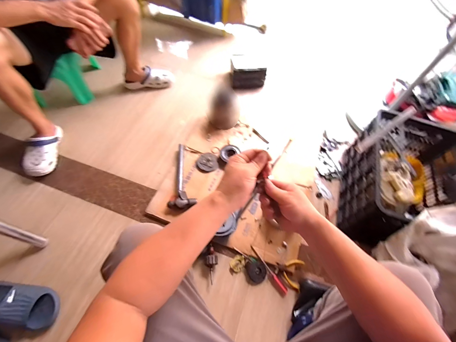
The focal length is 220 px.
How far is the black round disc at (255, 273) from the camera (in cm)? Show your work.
Edges: (253, 258), (254, 284)
Physical size across the view ≈ 9.5 cm
Size in the image = sqrt((254 - 253)^2 + (284 - 258)^2) = 26 px
Depth = focal length * physical size / size in the image = 220 * 9.5 / 26 = 80.4 cm
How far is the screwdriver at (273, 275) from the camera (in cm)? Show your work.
Edges: (250, 246), (286, 294)
Physical size across the view ≈ 21.6 cm
Size in the image = sqrt((286 - 250)^2 + (294 - 246)^2) = 60 px
Depth = focal length * physical size / size in the image = 220 * 21.6 / 60 = 79.2 cm
